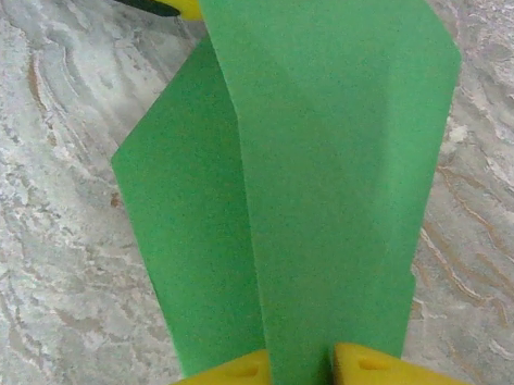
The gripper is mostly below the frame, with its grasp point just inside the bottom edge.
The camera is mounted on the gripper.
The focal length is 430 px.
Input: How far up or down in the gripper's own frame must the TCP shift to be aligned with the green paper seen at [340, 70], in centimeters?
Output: Up 5.7 cm.
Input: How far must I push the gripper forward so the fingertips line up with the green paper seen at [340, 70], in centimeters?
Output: Approx. 4.3 cm.
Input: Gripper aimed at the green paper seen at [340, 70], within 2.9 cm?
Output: Nope.
